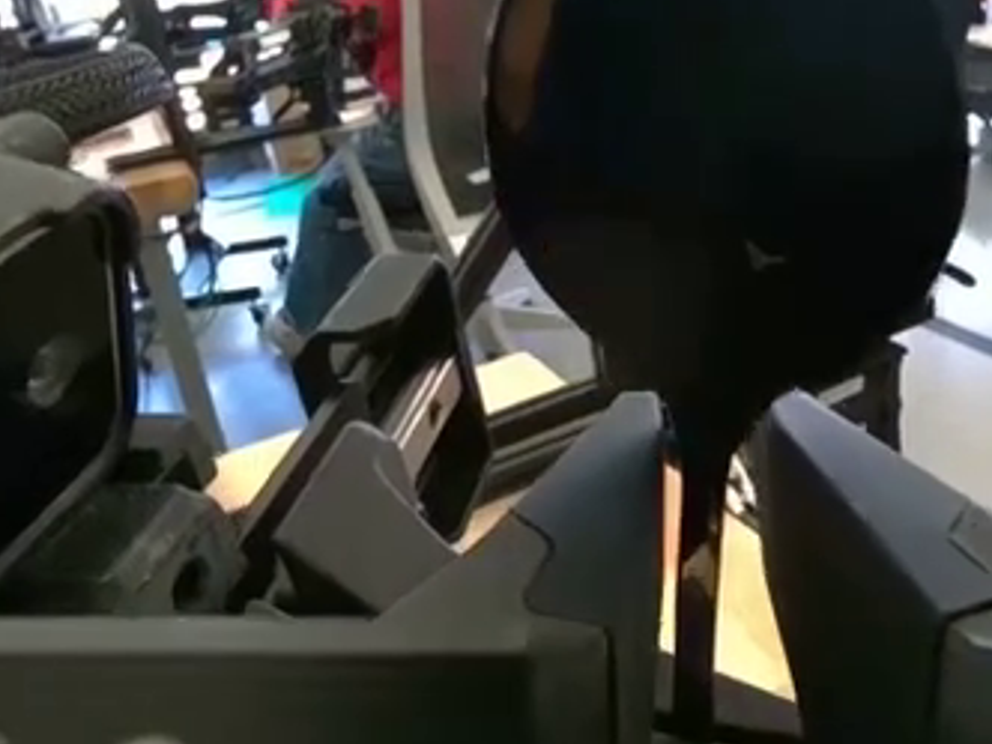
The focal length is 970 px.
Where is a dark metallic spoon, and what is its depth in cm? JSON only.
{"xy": [727, 126], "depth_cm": 8.1}
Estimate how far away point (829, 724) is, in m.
0.080
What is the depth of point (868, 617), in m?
0.070
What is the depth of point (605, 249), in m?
0.087
